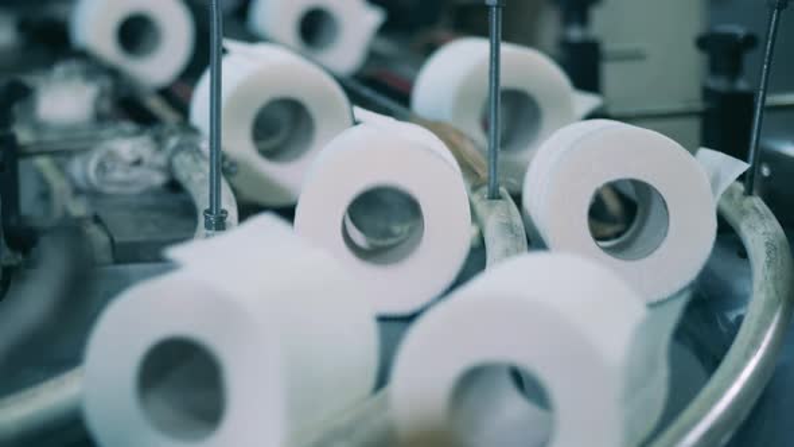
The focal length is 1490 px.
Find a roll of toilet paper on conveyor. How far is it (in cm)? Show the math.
Pixel: (653, 190)
Opposite edges: (529, 168), (715, 230)
Apparent span = sqrt((715 - 529)**2 + (230 - 168)**2) = 196 px
Actual span ~ 11.0 cm
Depth = focal length * actual span / apparent span = 1490 * 11.0 / 196 = 83.6 cm
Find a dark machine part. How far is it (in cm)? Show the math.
Pixel: (727, 90)
Opposite edges: (727, 26), (728, 154)
Apparent span = sqrt((728 - 727)**2 + (154 - 26)**2) = 128 px
Actual span ~ 10.0 cm
Depth = focal length * actual span / apparent span = 1490 * 10.0 / 128 = 116.4 cm
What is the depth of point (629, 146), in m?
0.818
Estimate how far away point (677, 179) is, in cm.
83.1
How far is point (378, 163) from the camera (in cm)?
81.9
